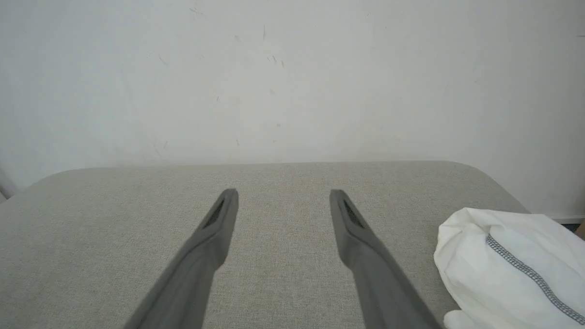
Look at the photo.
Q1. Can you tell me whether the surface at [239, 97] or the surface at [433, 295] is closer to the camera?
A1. The surface at [433, 295]

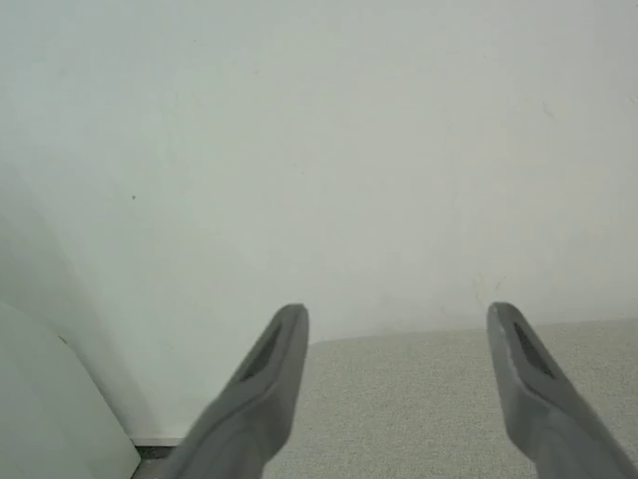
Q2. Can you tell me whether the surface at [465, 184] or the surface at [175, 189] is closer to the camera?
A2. The surface at [465, 184]

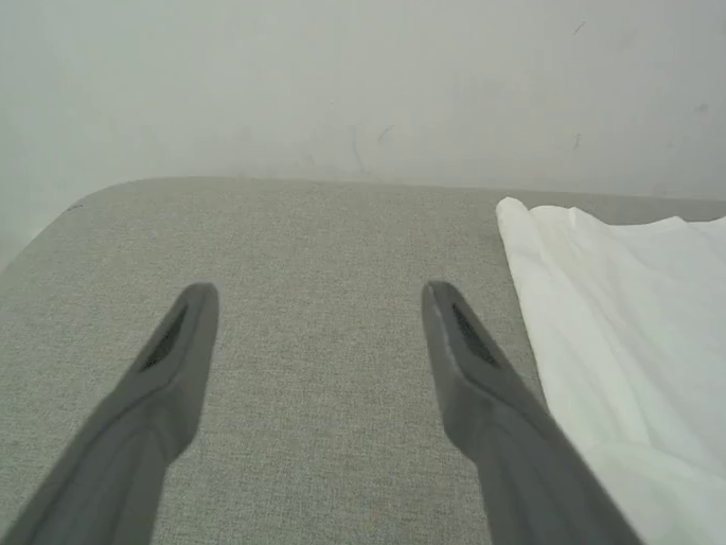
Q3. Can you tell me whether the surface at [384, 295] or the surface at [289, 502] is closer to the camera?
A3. The surface at [289, 502]

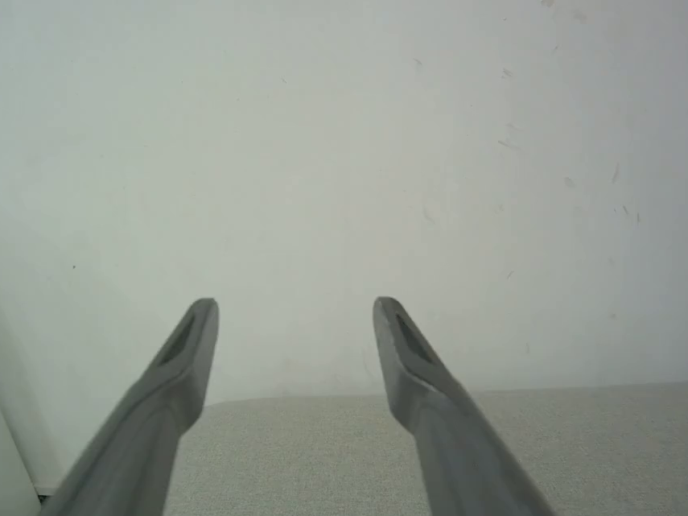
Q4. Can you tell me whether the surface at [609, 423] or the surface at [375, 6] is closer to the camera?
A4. The surface at [609, 423]

